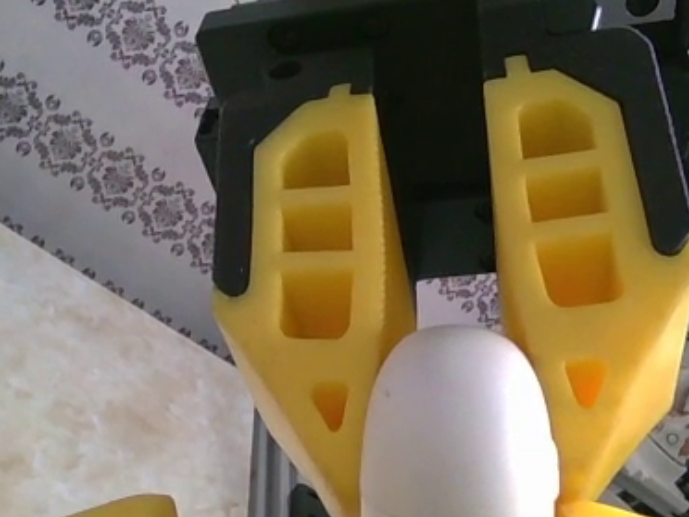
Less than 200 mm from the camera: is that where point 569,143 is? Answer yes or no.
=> yes
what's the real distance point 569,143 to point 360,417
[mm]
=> roughly 54 mm
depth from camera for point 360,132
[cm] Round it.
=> roughly 11 cm
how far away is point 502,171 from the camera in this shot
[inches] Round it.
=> roughly 4 in
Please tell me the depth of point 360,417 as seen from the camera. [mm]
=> roughly 95 mm
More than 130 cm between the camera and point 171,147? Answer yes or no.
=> no
